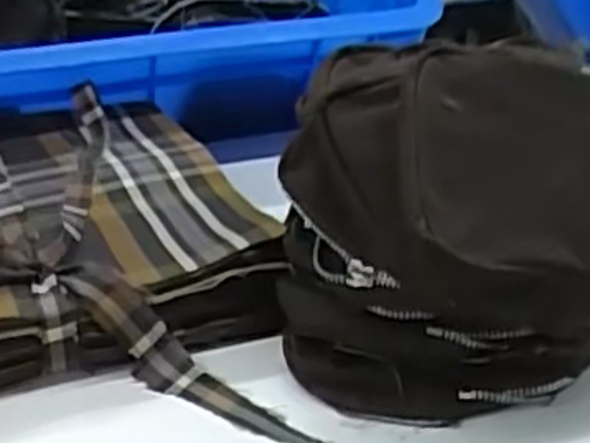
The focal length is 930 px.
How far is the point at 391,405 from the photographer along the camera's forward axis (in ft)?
1.333

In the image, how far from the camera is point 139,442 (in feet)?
1.276

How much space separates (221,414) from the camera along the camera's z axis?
40.7 centimetres

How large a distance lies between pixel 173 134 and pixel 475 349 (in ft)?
0.804

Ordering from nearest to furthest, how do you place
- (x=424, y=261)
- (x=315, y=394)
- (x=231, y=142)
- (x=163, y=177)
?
1. (x=424, y=261)
2. (x=315, y=394)
3. (x=163, y=177)
4. (x=231, y=142)

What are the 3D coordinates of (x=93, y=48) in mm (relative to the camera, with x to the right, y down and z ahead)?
(-123, -105, 572)

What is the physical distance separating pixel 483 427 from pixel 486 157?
0.382 feet

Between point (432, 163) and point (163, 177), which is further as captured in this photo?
point (163, 177)

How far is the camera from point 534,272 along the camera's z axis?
37.7 centimetres

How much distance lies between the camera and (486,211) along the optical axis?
0.390 meters

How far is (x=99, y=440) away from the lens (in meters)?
0.389

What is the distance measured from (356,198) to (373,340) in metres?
0.064

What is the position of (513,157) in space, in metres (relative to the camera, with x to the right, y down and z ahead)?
(0.092, -0.027, 0.405)

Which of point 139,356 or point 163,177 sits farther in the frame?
point 163,177

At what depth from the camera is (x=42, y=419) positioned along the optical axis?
15.67 inches

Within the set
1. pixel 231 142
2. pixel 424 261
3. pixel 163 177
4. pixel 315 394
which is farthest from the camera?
pixel 231 142

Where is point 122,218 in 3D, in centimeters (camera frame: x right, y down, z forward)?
(-8.9, -0.2, 47.9)

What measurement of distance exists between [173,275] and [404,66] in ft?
0.471

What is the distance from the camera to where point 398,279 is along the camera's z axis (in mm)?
401

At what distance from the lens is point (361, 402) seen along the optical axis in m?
0.409

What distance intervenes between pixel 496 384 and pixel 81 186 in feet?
0.787

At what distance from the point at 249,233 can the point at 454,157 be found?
0.370 feet
